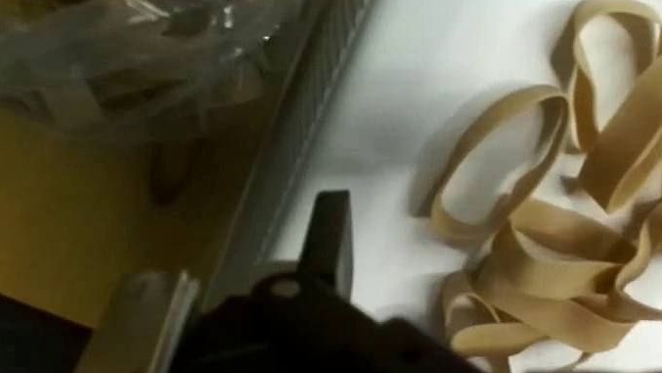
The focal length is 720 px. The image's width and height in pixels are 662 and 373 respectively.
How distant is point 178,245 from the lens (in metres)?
0.421

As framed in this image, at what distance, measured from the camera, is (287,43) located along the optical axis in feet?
0.861

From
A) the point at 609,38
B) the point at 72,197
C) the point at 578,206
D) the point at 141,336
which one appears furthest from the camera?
the point at 72,197

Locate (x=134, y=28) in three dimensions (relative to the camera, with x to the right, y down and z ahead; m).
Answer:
(-0.055, -0.045, 0.211)

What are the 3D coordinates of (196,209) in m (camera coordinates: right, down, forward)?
(-0.073, 0.012, 0.410)

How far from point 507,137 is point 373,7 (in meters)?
0.056

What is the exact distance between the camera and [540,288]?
0.218 meters

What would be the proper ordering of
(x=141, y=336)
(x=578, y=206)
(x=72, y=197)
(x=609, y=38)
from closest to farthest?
(x=141, y=336) → (x=609, y=38) → (x=578, y=206) → (x=72, y=197)

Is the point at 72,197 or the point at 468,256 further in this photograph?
the point at 72,197

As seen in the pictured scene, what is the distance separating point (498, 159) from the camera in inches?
8.38

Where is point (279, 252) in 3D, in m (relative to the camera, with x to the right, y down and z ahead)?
(-0.015, 0.020, 0.227)

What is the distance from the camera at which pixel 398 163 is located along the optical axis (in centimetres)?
21.4

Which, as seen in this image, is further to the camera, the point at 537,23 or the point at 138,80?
the point at 138,80

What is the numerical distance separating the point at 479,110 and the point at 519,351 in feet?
0.303

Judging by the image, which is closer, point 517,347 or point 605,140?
point 605,140

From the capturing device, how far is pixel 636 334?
9.52 inches

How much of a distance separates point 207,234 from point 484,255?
0.221 metres

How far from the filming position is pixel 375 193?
219mm

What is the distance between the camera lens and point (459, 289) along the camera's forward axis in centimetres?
23.1

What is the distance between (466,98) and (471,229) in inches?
1.78

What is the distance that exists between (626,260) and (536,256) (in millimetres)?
30

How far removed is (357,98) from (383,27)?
0.073ft

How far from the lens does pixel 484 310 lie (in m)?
0.231
